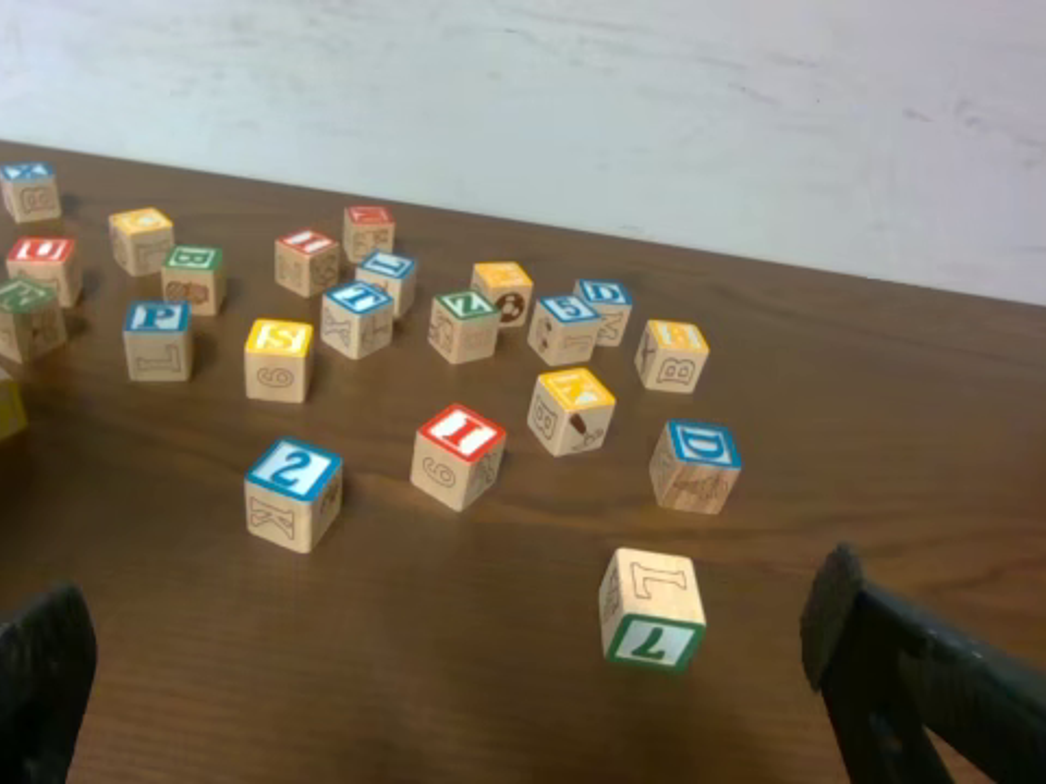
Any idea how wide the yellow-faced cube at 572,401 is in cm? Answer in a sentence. Side to side, the width of the yellow-faced cube at 572,401 is about 4.2 centimetres.
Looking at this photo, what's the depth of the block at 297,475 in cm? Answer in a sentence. The camera sees the block at 297,475 at a depth of 28.0 centimetres.
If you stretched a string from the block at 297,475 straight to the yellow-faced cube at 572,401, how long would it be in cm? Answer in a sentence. The segment joining the block at 297,475 and the yellow-faced cube at 572,401 has a length of 13.9 centimetres.
